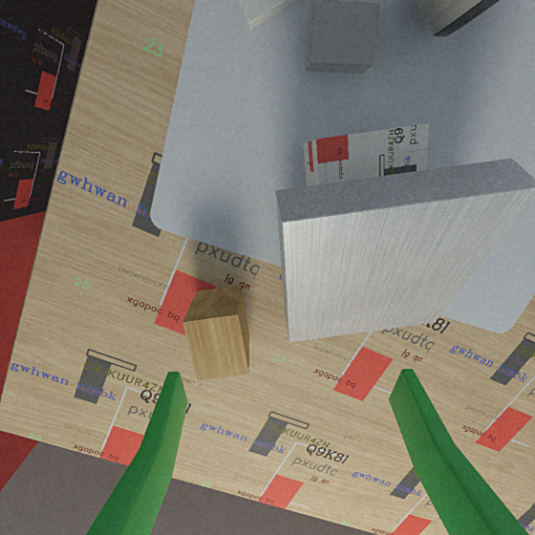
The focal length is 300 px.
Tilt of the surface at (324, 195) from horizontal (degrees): 57 degrees
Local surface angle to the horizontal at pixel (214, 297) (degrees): 90 degrees
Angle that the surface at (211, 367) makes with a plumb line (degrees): 90 degrees
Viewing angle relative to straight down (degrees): 20 degrees
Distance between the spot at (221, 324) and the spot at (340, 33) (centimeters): 19 cm
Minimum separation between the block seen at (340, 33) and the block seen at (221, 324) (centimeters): 16 cm
